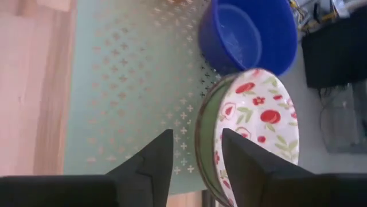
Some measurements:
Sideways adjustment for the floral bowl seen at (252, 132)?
Looks like 2.7 inches right.
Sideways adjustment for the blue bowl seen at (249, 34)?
Looks like 3.1 inches right.
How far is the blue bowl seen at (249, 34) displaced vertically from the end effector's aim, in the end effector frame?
It's 2.2 inches up.
